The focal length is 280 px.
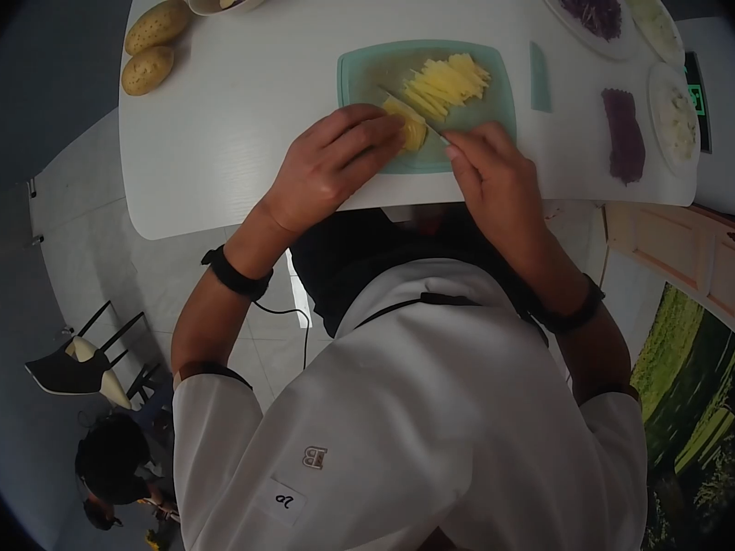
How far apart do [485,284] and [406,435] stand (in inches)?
9.33

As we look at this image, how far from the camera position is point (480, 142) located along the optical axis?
220mm

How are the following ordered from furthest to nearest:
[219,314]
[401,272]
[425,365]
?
[401,272] > [219,314] > [425,365]

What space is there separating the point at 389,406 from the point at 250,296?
192mm

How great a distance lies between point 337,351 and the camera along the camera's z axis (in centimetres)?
31.1

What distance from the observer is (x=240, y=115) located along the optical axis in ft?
6.009

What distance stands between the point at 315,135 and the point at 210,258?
172 mm

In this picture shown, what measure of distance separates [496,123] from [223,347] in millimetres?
384

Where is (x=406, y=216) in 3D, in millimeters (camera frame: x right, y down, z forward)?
(152, -231, 1089)

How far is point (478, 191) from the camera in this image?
0.750 feet

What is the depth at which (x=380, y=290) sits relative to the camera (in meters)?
0.378

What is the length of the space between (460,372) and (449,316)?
6.5cm

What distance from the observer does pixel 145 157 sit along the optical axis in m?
1.168

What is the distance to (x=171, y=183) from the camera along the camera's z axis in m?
1.334

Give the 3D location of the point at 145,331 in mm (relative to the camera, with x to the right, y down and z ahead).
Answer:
(-1307, 346, 1274)

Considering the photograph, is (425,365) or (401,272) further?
(401,272)

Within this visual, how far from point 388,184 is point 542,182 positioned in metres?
0.181

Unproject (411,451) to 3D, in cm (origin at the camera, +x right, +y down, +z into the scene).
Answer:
(3.0, 12.1, 16.5)

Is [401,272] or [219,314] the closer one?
[219,314]

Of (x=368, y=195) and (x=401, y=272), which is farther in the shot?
(x=401, y=272)

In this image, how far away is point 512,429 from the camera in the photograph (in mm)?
158

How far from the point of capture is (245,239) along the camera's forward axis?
0.264m

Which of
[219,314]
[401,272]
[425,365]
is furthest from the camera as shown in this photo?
[401,272]
